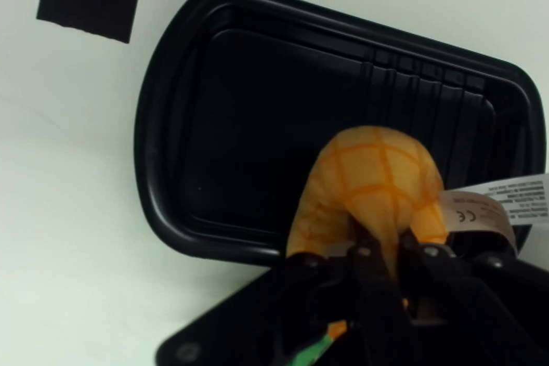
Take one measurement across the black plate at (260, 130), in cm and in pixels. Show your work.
True span ≈ 24.8 cm
Opposite edges: (134, 133), (546, 133)
Span in the image = 546 − 134 = 412 px
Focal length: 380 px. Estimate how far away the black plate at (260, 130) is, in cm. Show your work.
Depth = focal length × true span ÷ span in the image = 380 × 24.8 ÷ 412 = 22.9 cm
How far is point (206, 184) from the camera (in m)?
0.236
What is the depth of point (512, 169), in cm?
24.5
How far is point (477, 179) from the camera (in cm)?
26.2
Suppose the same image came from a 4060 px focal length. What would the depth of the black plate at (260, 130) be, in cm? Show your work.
Depth = focal length × true span ÷ span in the image = 4060 × 24.8 ÷ 412 = 244.4 cm
